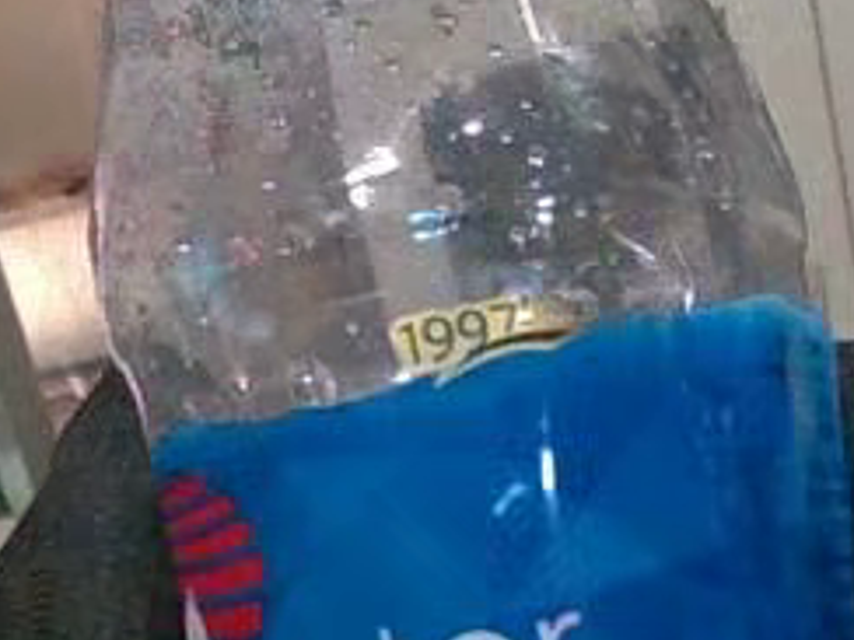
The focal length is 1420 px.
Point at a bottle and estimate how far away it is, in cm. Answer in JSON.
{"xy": [470, 340], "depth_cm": 7.2}
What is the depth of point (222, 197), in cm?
8.1
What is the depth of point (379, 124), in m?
0.08
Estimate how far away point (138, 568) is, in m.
0.07
